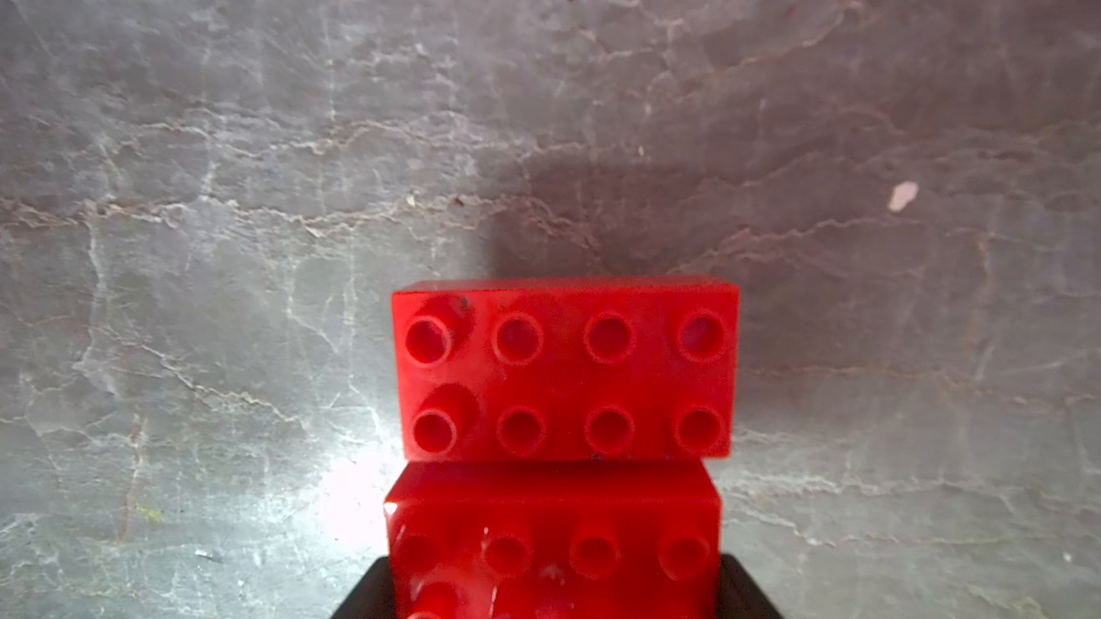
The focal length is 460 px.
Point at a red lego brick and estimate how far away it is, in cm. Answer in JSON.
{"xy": [540, 368], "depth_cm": 8.3}
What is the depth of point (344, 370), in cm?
12.7
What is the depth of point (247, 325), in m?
0.12
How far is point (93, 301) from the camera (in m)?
0.12
